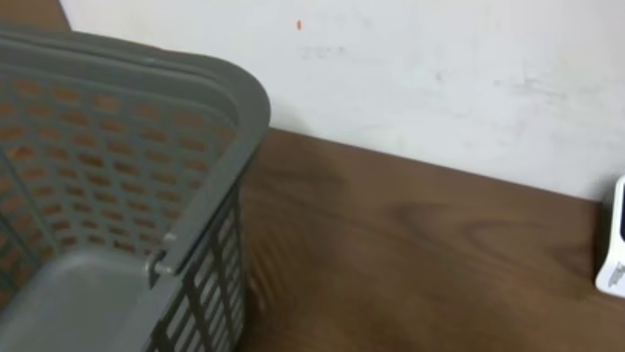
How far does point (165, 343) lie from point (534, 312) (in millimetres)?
406

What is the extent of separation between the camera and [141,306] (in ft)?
0.795

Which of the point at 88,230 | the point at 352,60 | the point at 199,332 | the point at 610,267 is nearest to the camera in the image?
the point at 199,332

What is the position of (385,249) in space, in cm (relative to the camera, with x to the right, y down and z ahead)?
(8.6, 8.7, 58.3)

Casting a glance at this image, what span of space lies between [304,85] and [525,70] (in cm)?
27.7

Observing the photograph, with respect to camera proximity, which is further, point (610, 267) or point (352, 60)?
point (352, 60)

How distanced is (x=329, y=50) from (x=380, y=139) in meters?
0.144

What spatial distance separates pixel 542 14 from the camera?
492 millimetres

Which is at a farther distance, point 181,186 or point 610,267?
point 610,267

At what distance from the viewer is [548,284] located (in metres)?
0.540

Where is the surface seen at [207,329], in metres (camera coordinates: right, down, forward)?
(-0.075, 0.111, 0.361)

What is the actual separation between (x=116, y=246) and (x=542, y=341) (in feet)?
1.554

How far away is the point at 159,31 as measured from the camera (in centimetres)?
70.2

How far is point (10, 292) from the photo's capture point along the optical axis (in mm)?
531

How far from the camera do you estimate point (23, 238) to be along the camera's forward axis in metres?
0.533

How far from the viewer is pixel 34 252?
1.805 ft

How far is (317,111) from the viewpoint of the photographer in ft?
2.289

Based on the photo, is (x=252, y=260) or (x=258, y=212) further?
(x=258, y=212)

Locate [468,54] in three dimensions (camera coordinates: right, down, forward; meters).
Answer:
(0.173, -0.134, 0.554)

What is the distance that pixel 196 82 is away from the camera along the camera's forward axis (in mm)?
358

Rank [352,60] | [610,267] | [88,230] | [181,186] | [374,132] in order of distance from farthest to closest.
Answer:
[374,132] → [352,60] → [88,230] → [610,267] → [181,186]

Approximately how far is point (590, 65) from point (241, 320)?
439 millimetres

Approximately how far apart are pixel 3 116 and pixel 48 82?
7.3 cm
